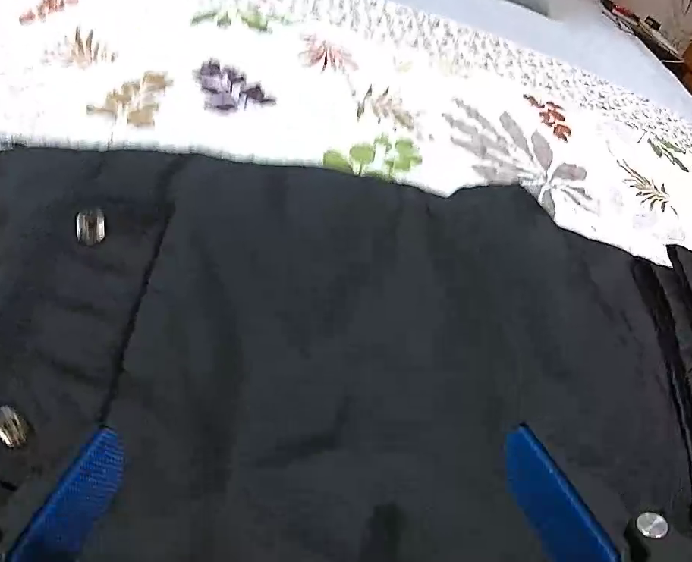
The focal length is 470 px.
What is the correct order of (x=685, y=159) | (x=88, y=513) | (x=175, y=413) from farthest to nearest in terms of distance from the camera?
(x=685, y=159)
(x=175, y=413)
(x=88, y=513)

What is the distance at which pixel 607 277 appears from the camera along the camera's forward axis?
255mm

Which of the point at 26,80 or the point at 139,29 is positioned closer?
the point at 26,80

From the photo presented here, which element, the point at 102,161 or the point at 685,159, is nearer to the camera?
the point at 102,161

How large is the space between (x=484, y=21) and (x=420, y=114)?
44.3 cm

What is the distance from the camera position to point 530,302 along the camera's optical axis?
0.749 feet

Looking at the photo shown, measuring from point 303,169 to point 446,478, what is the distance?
15.0 cm

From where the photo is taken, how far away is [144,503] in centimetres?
12.7

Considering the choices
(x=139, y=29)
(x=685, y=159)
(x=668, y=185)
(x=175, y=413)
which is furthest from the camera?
(x=685, y=159)

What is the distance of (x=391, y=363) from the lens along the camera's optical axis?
189 millimetres

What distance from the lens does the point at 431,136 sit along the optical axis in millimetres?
378

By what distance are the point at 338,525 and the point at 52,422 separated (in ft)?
0.342

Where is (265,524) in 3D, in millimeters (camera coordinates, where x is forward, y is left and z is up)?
(140, 26, -82)

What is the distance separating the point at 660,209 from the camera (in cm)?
43.5

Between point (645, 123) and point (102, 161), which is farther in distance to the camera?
point (645, 123)

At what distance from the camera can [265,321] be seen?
172 millimetres

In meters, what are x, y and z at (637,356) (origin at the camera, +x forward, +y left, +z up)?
(0.231, -0.172, -0.042)

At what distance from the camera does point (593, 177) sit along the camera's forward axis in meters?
0.436

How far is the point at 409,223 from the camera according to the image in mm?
222

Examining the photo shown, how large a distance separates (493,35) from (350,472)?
715 millimetres

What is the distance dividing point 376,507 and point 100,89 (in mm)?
324

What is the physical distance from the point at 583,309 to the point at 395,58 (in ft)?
1.196

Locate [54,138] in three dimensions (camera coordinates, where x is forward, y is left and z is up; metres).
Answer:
(0.245, 0.185, 0.094)
